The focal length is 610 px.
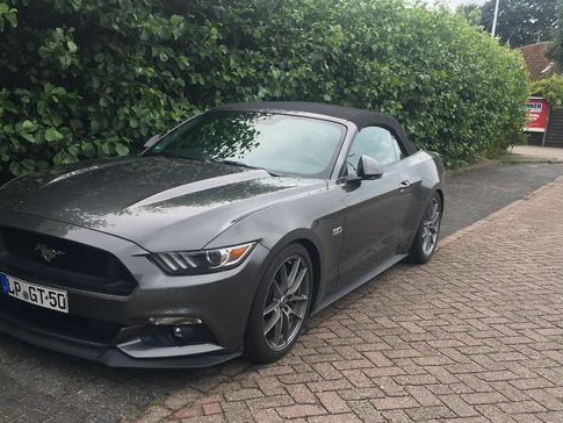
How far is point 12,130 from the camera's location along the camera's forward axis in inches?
172

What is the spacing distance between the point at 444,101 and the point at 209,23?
7219 mm

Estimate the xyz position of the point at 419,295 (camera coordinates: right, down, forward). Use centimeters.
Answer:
(115, 70, 515)

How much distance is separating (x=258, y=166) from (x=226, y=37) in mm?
2979

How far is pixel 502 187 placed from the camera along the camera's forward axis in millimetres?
12600

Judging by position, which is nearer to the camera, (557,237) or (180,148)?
(180,148)

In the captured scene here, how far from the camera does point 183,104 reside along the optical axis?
5.95 m

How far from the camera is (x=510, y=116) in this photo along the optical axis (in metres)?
17.4

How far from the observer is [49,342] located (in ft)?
10.2

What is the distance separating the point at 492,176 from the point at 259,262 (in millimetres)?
12405

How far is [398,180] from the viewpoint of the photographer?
5.16 m

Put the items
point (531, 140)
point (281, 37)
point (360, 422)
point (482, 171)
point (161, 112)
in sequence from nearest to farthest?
point (360, 422) < point (161, 112) < point (281, 37) < point (482, 171) < point (531, 140)

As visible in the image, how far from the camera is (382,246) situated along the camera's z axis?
4.94 m

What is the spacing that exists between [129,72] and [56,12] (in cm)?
73

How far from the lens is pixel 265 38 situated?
705cm

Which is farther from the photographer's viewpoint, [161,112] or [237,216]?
[161,112]

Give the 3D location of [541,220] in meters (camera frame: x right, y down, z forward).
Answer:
(3.82, 0.13, 9.21)

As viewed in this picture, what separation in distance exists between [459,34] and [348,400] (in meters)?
11.2

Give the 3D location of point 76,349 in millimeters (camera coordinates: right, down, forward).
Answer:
(-1037, 694, 3049)

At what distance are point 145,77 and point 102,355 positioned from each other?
3170mm

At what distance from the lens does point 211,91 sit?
6555 millimetres

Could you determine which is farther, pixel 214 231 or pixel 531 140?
pixel 531 140

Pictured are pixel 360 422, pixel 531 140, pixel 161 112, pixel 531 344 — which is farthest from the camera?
pixel 531 140
